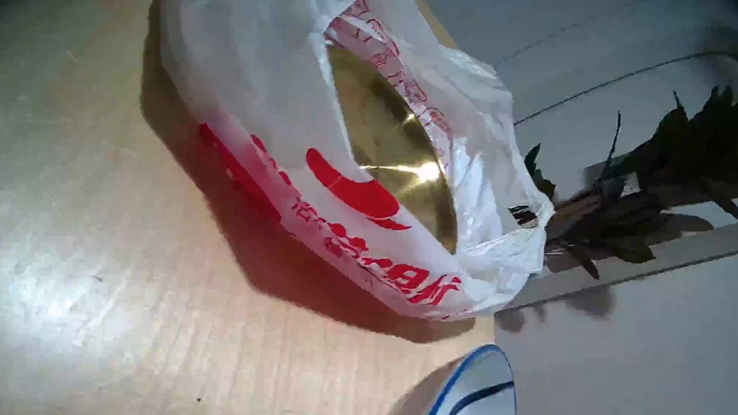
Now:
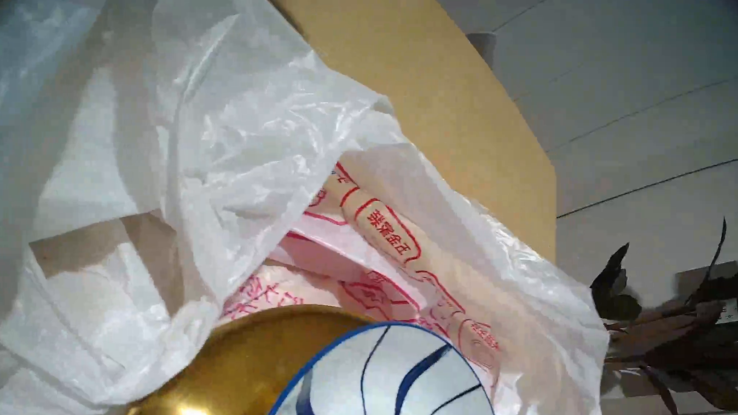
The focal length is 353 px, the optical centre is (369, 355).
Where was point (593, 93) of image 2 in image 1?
[499, 25]
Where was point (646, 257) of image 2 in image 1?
[559, 161]
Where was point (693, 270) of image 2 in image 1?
[596, 164]
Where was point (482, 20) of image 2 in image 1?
out of view
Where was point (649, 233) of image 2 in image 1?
[559, 142]
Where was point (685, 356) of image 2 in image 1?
[598, 228]
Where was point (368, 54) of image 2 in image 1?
out of view
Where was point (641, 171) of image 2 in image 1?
[549, 91]
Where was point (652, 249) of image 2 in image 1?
[564, 154]
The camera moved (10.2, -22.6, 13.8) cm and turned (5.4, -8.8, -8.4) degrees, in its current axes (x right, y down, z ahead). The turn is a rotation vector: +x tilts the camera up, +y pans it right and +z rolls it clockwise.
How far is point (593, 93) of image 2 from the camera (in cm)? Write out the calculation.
Same point in image 1: (499, 25)
Lens distortion: too large to triangulate
Depth ≈ 164.5 cm
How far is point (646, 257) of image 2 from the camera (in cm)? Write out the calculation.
Same point in image 1: (559, 161)
Lens distortion: too large to triangulate
Depth ≈ 140.9 cm
